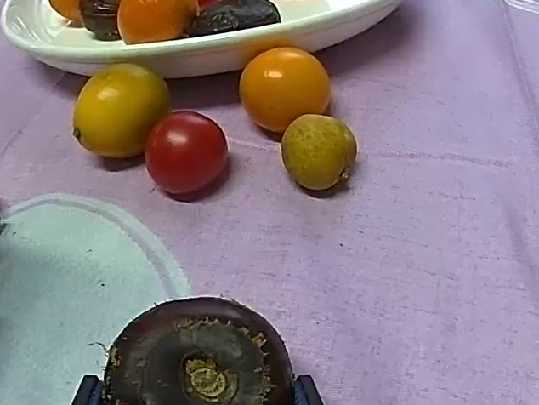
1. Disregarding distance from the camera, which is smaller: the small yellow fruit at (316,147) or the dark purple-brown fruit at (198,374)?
small yellow fruit
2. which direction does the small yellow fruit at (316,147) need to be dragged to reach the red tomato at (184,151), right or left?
left
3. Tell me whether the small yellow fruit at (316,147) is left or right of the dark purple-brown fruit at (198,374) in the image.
right
